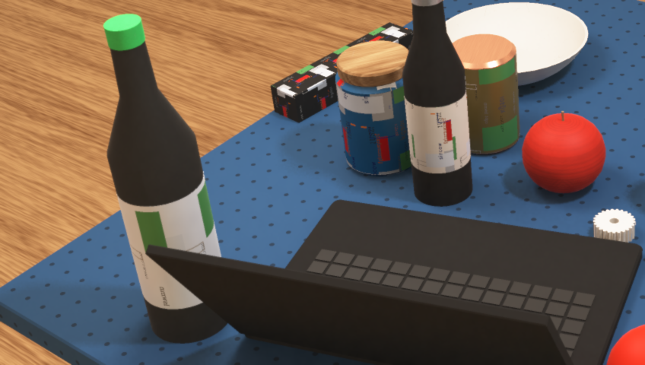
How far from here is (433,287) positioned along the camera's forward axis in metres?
1.100

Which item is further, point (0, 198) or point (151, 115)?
point (0, 198)

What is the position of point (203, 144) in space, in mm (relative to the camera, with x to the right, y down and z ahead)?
(-271, -86, 2782)

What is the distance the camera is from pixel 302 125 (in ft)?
4.583

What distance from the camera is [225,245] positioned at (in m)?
1.216

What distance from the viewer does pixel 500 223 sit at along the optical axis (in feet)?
3.837

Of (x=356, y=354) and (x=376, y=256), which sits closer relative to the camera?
(x=356, y=354)

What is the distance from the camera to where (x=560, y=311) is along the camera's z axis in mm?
1051

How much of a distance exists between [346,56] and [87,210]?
57.77 inches

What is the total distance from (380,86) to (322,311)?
0.357 m

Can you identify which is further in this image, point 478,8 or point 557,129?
point 478,8

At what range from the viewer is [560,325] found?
1037 mm

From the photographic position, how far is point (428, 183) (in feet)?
3.990

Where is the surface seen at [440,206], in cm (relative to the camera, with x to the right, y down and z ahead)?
(11.8, 2.4, 122.7)

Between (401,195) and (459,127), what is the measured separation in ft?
0.356

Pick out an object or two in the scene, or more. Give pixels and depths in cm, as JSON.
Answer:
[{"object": "laptop", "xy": [430, 265], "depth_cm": 113.0}, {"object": "gear", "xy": [614, 226], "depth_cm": 113.8}]

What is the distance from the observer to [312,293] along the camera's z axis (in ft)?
2.935

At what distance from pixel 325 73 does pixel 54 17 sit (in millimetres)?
2228
